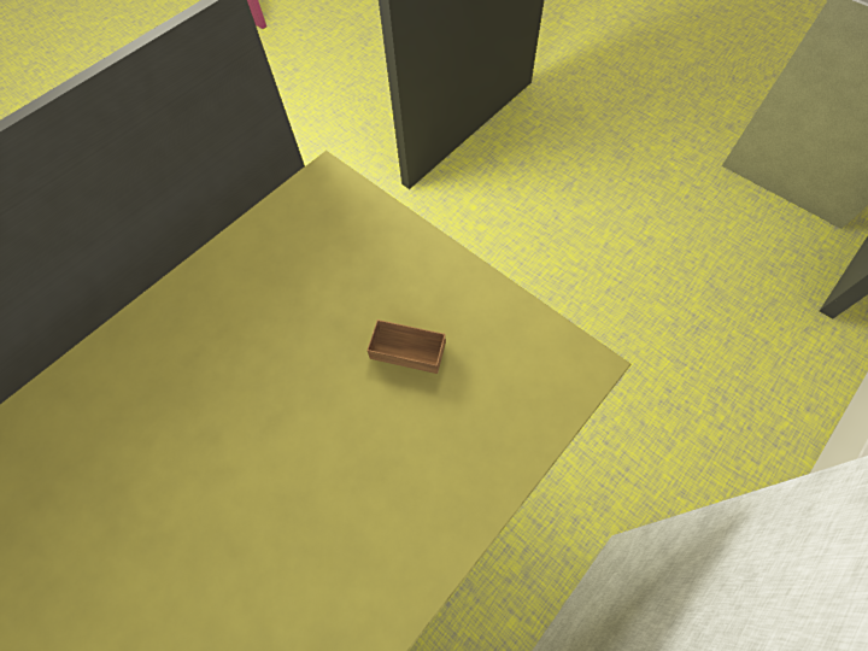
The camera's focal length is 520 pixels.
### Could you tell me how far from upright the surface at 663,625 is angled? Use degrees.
0

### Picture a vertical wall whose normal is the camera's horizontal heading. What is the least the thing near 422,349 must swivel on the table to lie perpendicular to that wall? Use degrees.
72

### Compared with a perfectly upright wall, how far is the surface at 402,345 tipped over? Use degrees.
90

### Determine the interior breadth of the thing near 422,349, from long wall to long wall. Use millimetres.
48

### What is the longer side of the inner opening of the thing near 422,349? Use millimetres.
100

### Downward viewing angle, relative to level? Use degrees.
63

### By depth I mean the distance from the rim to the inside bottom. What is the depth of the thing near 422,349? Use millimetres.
29

